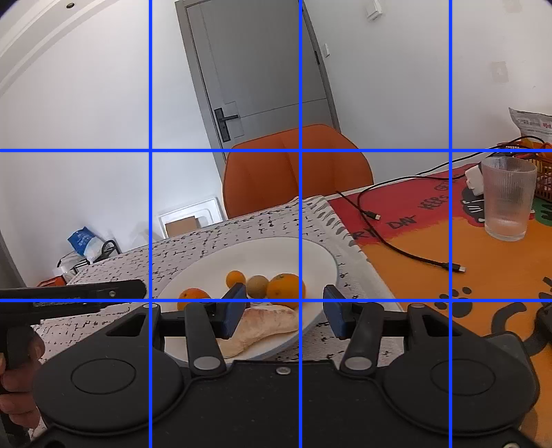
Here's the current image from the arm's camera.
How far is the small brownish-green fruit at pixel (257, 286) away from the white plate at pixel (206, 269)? 9.2 cm
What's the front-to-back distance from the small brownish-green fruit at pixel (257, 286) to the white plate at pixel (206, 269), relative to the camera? 5.5 cm
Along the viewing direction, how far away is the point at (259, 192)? 78.5 cm
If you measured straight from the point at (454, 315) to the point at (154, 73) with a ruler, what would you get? 198.2 cm
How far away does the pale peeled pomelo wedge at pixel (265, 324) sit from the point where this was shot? 22.2 cm
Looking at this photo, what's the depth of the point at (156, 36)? 128.4 cm
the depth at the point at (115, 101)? 141.4 cm
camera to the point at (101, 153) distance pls 153.3 cm
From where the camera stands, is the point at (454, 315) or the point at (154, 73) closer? The point at (454, 315)
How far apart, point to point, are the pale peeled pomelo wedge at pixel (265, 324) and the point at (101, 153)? 199.6 cm
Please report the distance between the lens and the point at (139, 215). 174.4 cm
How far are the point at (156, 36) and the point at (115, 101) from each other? 56.0 cm
